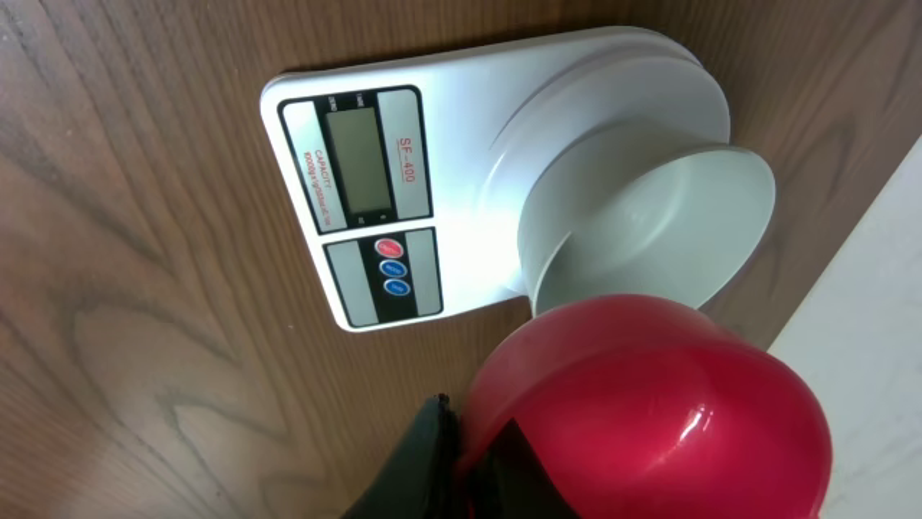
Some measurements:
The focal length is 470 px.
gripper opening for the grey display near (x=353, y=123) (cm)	1.9
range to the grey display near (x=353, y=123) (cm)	18.7
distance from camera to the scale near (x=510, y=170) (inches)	8.1
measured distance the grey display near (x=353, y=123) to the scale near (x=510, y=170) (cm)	6.9
